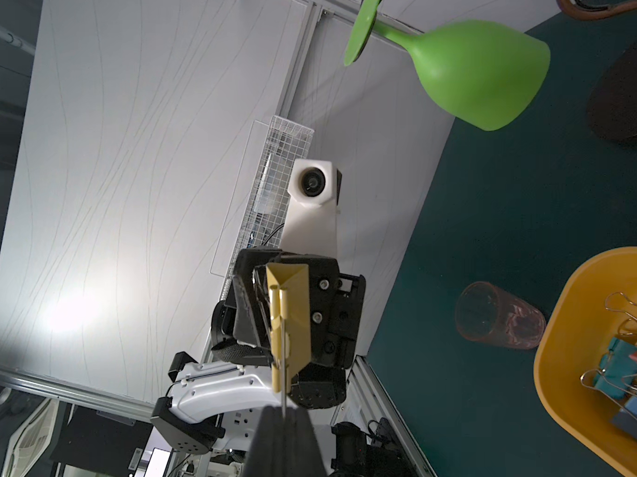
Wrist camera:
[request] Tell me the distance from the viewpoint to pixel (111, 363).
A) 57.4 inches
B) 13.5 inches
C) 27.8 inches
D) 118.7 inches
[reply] C
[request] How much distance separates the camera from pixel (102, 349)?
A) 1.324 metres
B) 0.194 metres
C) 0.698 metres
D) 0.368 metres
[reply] C
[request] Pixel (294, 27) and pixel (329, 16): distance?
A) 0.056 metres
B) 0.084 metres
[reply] B
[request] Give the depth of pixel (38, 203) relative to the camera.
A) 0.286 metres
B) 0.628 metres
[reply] B
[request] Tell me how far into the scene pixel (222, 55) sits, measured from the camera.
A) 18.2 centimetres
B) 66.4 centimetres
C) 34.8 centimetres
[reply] B
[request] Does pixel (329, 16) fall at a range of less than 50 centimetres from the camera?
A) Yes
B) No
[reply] B
